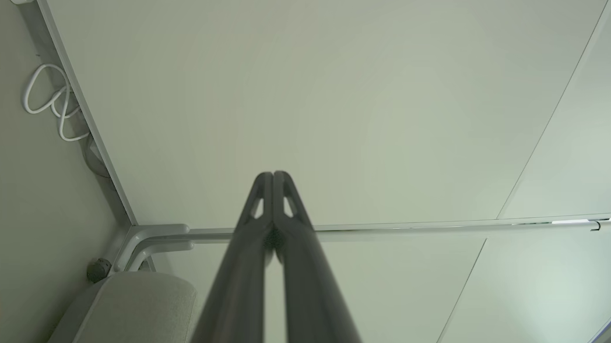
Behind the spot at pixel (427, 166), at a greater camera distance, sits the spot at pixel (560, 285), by 31 cm.
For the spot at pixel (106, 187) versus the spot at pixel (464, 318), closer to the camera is the spot at pixel (106, 187).
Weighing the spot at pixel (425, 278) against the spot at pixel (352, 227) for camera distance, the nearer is the spot at pixel (352, 227).
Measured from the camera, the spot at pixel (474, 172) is 83 cm away.
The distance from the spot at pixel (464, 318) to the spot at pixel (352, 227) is 73 cm.
